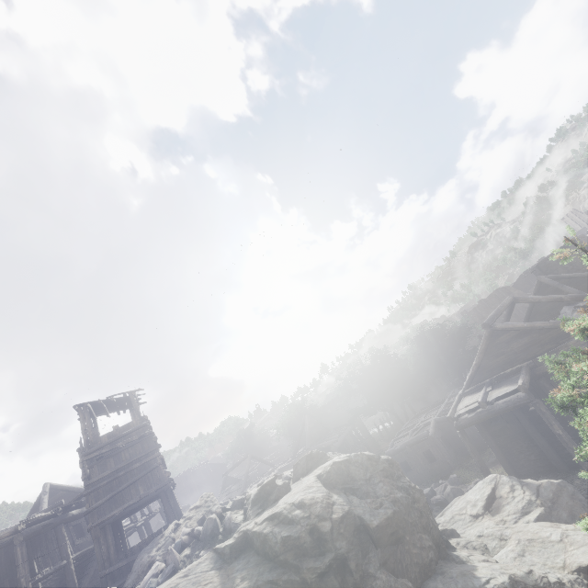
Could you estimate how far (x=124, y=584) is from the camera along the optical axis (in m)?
12.3

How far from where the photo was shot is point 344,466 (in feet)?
31.8

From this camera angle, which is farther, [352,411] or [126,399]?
[352,411]

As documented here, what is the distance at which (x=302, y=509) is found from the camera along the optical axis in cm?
775

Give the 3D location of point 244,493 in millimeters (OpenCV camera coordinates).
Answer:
(-3015, 12256, 18031)

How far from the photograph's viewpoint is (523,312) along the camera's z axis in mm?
65750

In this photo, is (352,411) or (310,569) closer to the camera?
(310,569)

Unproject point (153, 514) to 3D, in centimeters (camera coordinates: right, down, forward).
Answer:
(-1104, 1742, 2317)

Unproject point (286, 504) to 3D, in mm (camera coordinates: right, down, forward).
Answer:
(-218, 5878, 8195)

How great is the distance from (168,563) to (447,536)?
10.0m

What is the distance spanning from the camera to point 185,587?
724cm

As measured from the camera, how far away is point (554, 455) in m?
15.1

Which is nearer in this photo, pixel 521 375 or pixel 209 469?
pixel 521 375

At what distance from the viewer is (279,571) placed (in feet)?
23.7

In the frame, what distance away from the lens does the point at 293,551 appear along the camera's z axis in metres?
7.21

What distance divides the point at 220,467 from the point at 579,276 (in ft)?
253

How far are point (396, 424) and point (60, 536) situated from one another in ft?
147

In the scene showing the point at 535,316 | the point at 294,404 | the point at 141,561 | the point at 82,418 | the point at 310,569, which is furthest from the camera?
the point at 294,404

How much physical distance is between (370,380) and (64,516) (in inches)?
1387

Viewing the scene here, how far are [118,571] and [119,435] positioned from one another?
19.2 feet

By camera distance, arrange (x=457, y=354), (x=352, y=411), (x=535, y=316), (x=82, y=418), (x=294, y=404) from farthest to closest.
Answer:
1. (x=294, y=404)
2. (x=352, y=411)
3. (x=457, y=354)
4. (x=535, y=316)
5. (x=82, y=418)

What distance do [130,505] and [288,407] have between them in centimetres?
3717

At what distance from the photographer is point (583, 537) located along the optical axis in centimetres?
855
